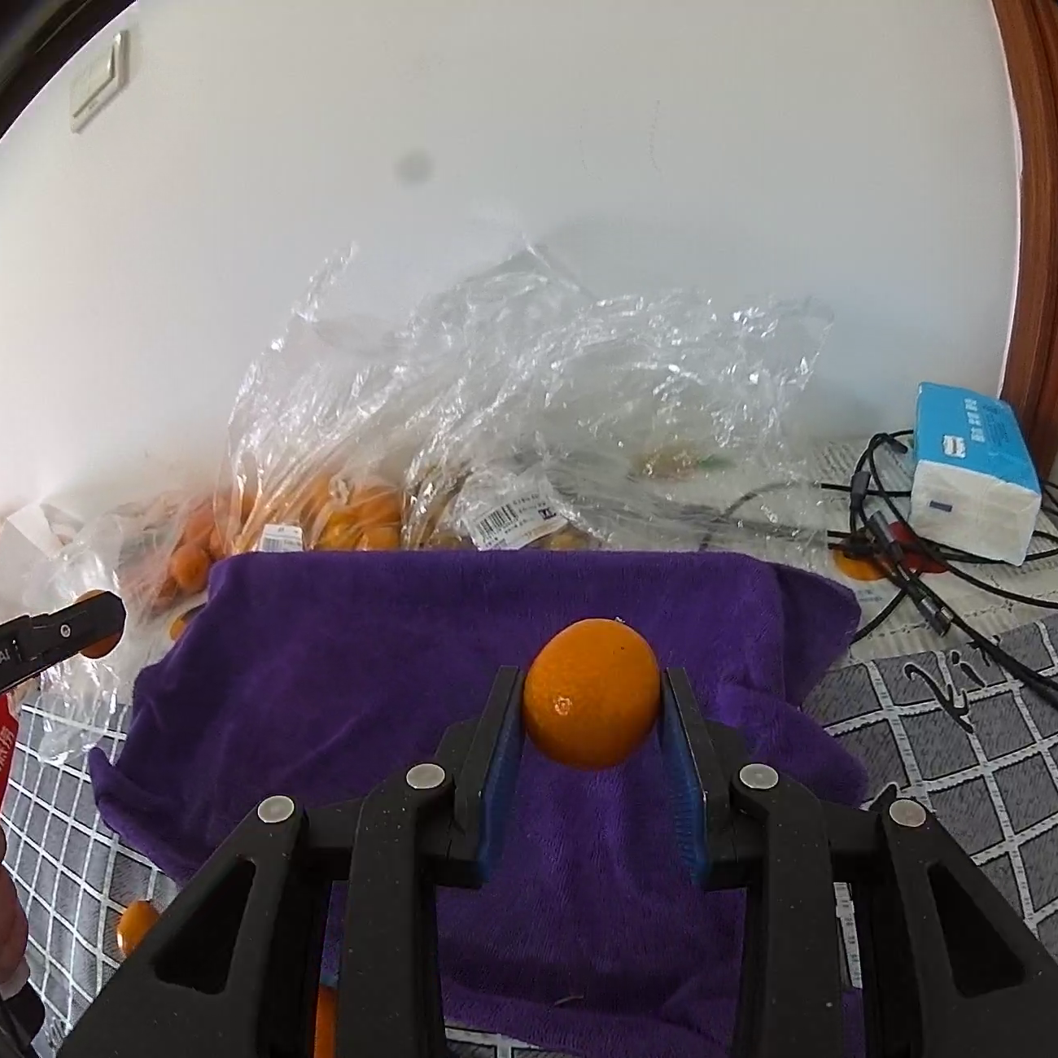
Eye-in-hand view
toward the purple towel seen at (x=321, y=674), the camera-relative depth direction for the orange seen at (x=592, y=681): farther
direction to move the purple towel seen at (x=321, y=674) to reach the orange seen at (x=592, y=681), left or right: right
